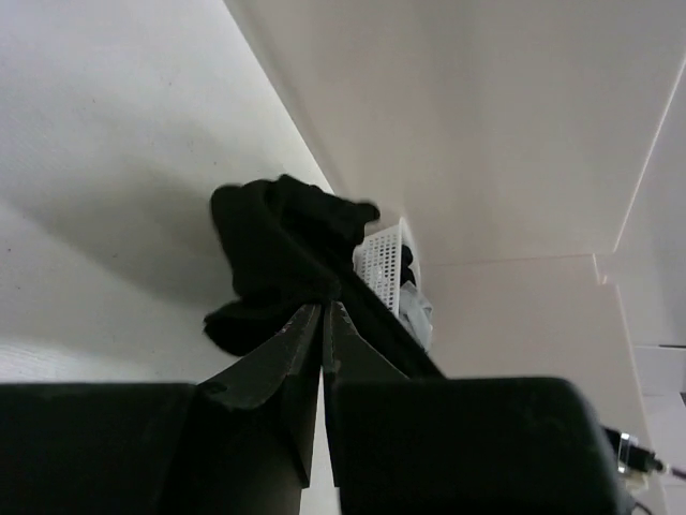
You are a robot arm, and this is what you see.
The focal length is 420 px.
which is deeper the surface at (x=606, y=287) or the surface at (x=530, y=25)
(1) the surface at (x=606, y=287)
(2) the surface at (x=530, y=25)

1

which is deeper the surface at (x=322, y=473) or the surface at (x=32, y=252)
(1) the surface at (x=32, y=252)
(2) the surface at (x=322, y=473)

2

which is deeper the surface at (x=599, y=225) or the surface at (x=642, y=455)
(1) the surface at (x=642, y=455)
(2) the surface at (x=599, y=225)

2

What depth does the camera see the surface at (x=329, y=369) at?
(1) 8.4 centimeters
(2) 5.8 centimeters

1

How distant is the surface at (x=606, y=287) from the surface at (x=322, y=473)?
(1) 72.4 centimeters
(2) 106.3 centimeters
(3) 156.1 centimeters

1

